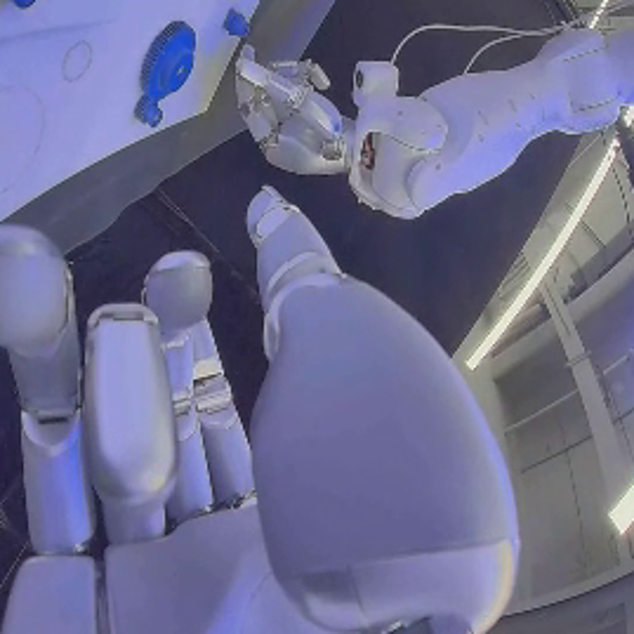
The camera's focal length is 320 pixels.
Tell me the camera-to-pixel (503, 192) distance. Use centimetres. ~108.1 cm
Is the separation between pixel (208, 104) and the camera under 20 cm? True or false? false
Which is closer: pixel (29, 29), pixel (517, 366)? pixel (29, 29)
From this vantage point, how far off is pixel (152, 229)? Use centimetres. ~79.4 cm
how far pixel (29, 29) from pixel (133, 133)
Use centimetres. ~17.8 cm
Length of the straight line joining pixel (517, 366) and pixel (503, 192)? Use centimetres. ~180.2 cm
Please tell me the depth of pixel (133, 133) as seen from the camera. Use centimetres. ~24.9 cm
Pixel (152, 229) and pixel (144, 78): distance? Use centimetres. ~67.3 cm
